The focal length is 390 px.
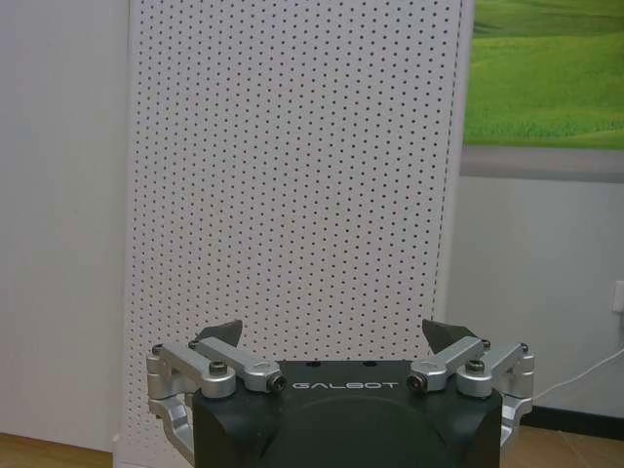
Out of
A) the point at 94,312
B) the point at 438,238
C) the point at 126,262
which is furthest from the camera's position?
the point at 94,312

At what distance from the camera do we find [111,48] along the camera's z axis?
67.4 cm

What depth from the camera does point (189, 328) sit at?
64.4 centimetres

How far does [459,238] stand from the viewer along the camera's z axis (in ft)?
3.530

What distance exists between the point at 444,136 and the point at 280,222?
27.6 cm

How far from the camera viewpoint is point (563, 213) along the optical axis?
3.368 ft

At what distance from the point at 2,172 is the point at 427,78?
793 millimetres

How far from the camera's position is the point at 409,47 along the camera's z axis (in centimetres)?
55.4

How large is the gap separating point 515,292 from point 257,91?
88.6 centimetres

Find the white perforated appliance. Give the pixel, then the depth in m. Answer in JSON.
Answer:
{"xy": [293, 195], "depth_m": 0.597}

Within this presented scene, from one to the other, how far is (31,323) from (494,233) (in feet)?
3.666

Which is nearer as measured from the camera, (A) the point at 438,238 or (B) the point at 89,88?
(A) the point at 438,238

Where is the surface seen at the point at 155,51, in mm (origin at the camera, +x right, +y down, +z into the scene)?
(-257, -309, 619)

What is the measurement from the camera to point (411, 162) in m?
0.566

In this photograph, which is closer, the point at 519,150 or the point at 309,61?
the point at 309,61

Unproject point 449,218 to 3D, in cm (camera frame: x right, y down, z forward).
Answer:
(20.5, -3.3, 57.7)

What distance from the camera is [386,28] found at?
0.557 m

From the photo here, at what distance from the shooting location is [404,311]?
585 mm
